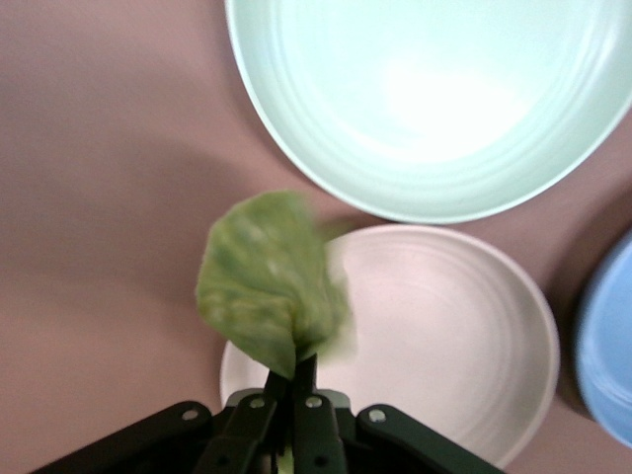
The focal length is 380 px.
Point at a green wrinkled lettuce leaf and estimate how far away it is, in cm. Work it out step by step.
Location: (272, 281)
Edge pixels: (215, 222), (332, 336)
Apparent size = √((332 − 215)² + (336 − 222)²) = 163 px
Real size ≈ 6.1 cm
Distance from the camera = focal length × real size ÷ apparent size = 380 × 6.1 ÷ 163 = 14.2 cm
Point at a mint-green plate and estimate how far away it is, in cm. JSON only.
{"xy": [434, 98], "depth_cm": 19.6}
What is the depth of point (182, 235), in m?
0.22
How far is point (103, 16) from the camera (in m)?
0.18
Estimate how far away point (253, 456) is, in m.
0.09
